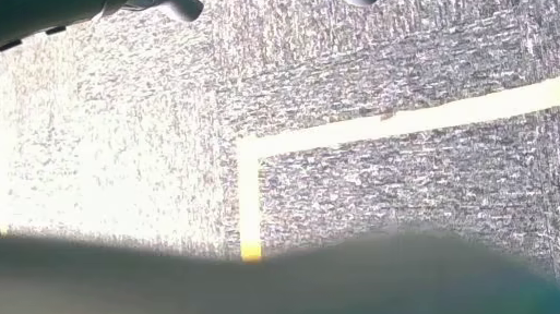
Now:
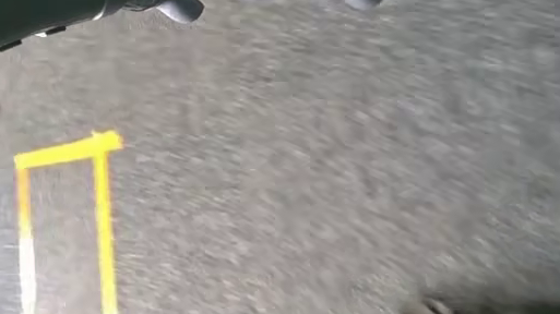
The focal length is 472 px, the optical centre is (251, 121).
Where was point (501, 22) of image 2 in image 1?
[441, 76]
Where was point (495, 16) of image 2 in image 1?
[436, 71]
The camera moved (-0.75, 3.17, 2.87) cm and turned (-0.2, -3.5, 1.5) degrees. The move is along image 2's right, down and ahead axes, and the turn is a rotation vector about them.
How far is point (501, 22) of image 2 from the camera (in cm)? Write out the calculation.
In image 1: (441, 76)
Lens distortion: small
Without the rotation = (441, 76) rotated by (0.2, 3.5, -1.5) degrees = (474, 68)
Shift in y = 68 − 22 = 46 px
Pixels from centre = 68 − 121 = -53 px
Depth = (focal length × move down − pixels from centre × move ahead) / shift = (472 × 3.17 − (-53) × 2.87) / 46 = (1496.24 − (-152.11)) / 46 = 1648.35 / 46 = 35.8 cm
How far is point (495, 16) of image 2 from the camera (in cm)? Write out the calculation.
In image 1: (436, 71)
Lens distortion: small
Without the rotation = (436, 71) rotated by (0.2, 3.5, -1.5) degrees = (469, 63)
Shift in y = 63 − 16 = 47 px
Pixels from centre = 63 − 121 = -58 px
Depth = (focal length × move down − pixels from centre × move ahead) / shift = (472 × 3.17 − (-58) × 2.87) / 47 = (1496.24 − (-166.46)) / 47 = 1662.7 / 47 = 35.4 cm
